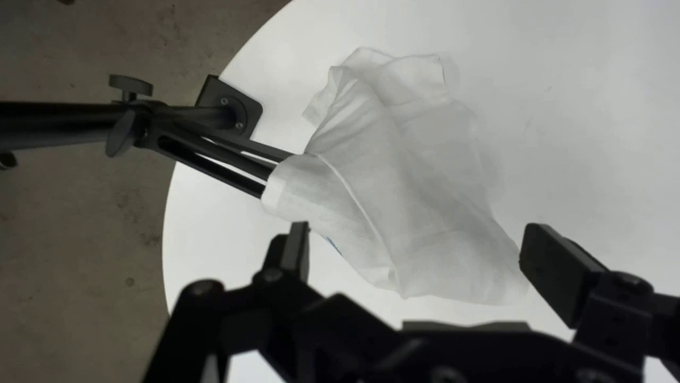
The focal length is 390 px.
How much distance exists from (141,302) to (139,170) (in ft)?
1.800

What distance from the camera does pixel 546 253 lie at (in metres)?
0.144

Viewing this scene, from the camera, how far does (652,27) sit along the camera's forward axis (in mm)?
436

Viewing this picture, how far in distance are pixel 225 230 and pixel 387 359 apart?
523mm

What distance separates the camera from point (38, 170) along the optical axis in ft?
4.954

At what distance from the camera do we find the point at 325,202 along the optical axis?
10.63 inches

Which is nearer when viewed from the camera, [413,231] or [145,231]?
[413,231]

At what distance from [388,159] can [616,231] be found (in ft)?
1.209

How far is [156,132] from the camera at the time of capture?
286 mm

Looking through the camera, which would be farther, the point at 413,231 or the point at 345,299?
the point at 413,231

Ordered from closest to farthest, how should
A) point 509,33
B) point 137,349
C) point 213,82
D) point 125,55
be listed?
point 509,33 → point 213,82 → point 125,55 → point 137,349

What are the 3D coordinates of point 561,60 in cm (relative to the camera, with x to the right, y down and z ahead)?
(25.8, -15.4, 45.5)

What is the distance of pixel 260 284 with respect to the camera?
11.3 cm

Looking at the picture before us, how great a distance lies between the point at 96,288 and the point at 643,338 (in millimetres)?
1882

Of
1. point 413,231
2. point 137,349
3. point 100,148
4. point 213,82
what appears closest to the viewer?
point 413,231

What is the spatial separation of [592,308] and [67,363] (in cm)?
216.4

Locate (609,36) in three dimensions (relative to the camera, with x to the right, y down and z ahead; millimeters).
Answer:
(306, -178, 444)

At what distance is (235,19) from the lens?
125.0 cm

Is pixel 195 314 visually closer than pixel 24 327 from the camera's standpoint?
Yes

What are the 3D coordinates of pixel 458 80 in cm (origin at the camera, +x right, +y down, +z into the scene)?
(14.5, -13.8, 47.7)

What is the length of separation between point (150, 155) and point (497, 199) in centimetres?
129.2

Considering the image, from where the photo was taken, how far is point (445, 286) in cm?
26.3

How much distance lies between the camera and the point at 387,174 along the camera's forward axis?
27.8cm
